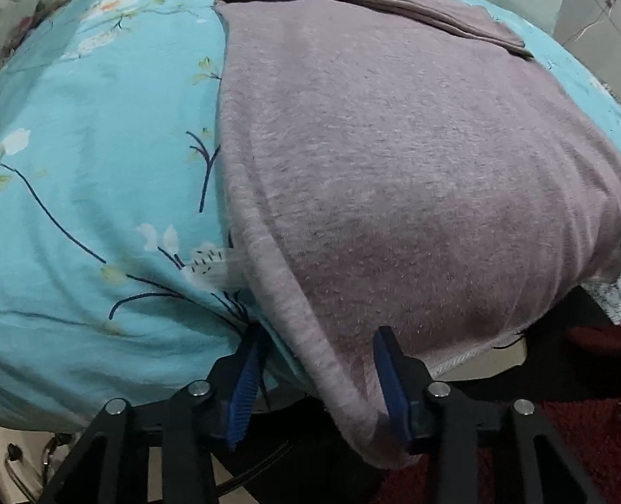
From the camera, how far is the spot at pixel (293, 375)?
10.8 cm

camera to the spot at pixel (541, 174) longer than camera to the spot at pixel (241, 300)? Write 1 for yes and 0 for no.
1

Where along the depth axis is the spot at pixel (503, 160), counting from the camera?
15.6 cm

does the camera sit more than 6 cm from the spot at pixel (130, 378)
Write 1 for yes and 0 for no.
1

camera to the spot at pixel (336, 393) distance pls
9.4 cm

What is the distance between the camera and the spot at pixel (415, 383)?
7.7 cm

